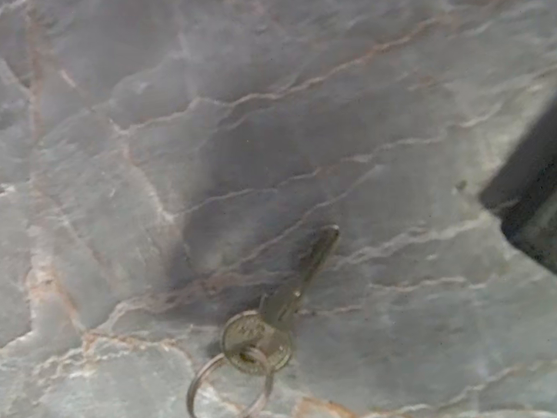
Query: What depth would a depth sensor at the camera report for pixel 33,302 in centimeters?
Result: 12.6 cm
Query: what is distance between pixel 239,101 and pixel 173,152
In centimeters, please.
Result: 1.8 cm
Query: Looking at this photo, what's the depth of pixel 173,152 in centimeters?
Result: 10.6 cm
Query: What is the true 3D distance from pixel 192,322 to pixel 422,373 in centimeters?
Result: 5.1 cm
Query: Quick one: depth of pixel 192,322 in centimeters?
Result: 12.1 cm
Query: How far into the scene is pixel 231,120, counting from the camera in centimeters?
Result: 10.2 cm
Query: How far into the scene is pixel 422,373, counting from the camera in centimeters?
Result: 11.8 cm
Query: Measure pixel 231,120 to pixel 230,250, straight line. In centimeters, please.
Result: 2.7 cm
